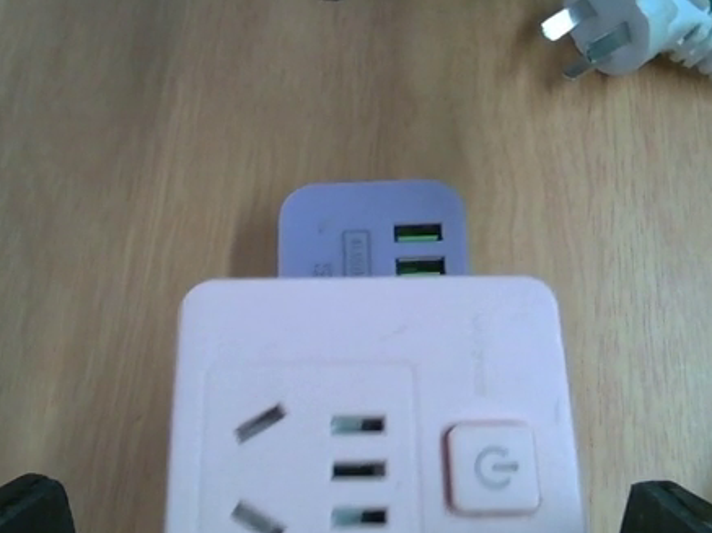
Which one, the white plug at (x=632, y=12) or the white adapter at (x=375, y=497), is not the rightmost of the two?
The white adapter.
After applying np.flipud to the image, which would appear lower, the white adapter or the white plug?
The white plug.
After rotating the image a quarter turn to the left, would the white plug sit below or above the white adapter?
Above.
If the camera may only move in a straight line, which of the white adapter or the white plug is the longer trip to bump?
The white plug.
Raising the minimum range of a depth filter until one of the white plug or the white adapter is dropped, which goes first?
The white adapter.
